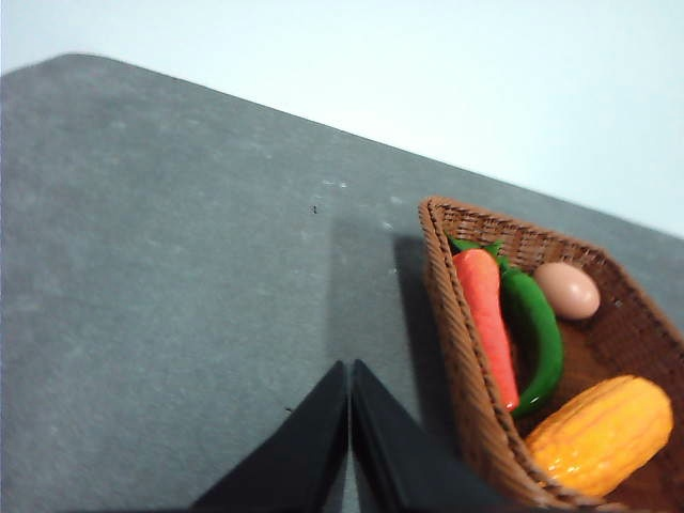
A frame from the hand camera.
Guess how far the spot at pixel (x=221, y=360) is from the lens.
A. 9.1cm
B. 16.1cm
C. 50.6cm
D. 28.5cm
D
Guess how far the spot at pixel (x=43, y=481) is from the lens.
A. 123.7cm
B. 36.9cm
C. 67.5cm
D. 20.1cm
D
Guess how far the spot at pixel (x=399, y=249) is from the lens.
A. 93.5cm
B. 362.0cm
C. 184.0cm
D. 47.5cm
D
